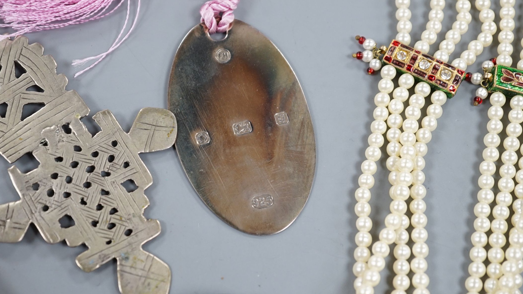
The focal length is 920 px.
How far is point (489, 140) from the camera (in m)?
0.239
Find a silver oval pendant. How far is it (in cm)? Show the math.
Pixel: (243, 128)
Opposite edges: (201, 25), (273, 233)
Size in the image = √((273 - 201)² + (233 - 25)²) = 220 px
Real size ≈ 5.7 cm
Depth = focal length · real size / size in the image = 920 · 5.7 / 220 = 23.8 cm
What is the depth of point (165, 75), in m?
0.243
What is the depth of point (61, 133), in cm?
22.9
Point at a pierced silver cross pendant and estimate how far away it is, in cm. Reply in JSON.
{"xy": [65, 156], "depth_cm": 22.8}
